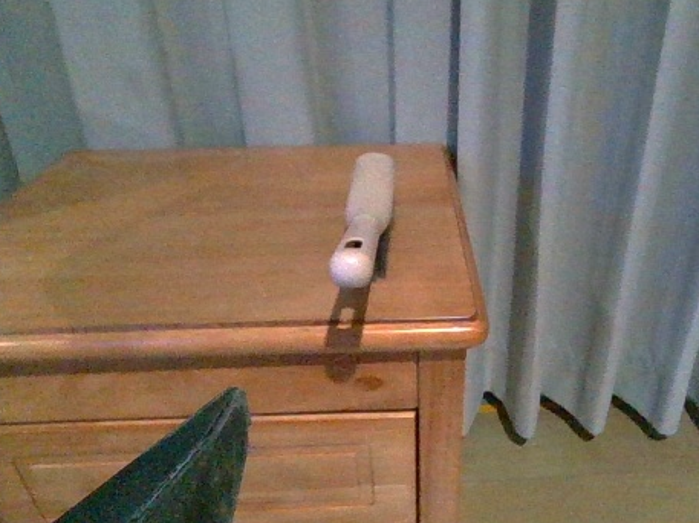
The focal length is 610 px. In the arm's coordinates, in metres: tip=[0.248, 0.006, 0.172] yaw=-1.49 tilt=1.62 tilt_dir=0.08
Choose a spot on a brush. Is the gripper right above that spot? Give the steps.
Brush: pixel (366, 214)
Going straight down, the gripper lands: below the picture
Offset right in the picture ~ -0.066 m
Offset up in the picture ~ 0.335 m
Picture right, in the arm's axes = (cos(yaw), sin(yaw)) = (cos(-1.49), sin(-1.49)) = (0.081, -0.997)
Picture up, in the arm's axes = (-sin(yaw), cos(yaw)) = (0.997, 0.081)
Move = offset right * picture right + offset up * picture up = -0.066 * (0.081, -0.997) + 0.335 * (0.997, 0.081) = (0.329, 0.093) m
Target = tip + move = (0.248, 0.006) + (0.329, 0.093) = (0.577, 0.099) m
Length of the move = sqrt(0.329**2 + 0.093**2) = 0.342 m
Lined up (within 0.02 m)? 0.342 >= 0.02, so no
